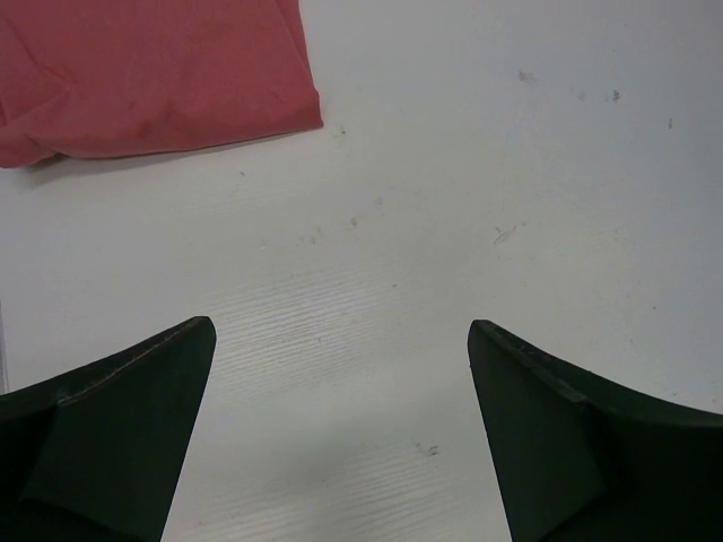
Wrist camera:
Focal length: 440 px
[INFO] the spot at (445, 43) camera depth: 42.6 centimeters
[INFO] nearest pick (the spot at (119, 364), the spot at (293, 416)): the spot at (119, 364)
[INFO] the spot at (379, 264) camera distance: 36.4 centimeters
[INFO] the spot at (355, 44) camera distance: 41.5 centimeters
[INFO] the spot at (359, 439) observed depth: 32.9 centimeters
[INFO] the spot at (598, 350) camera depth: 36.6 centimeters
